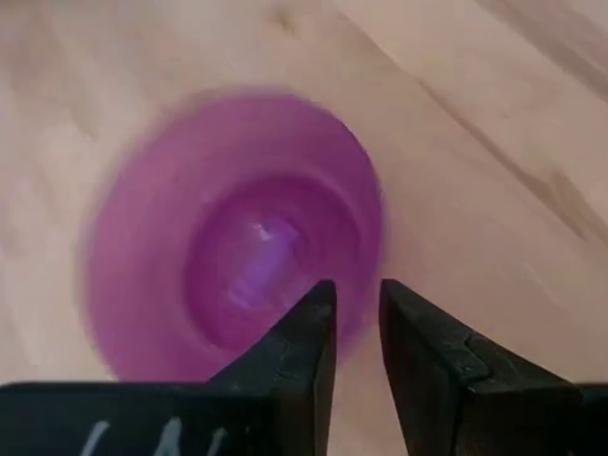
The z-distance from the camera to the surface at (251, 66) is 22.8 cm.
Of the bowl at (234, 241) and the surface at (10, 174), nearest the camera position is the bowl at (234, 241).
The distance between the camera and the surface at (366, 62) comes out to 20.4 cm.
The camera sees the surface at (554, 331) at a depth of 14.2 cm.
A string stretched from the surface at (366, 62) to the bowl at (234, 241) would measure 11.0 cm.
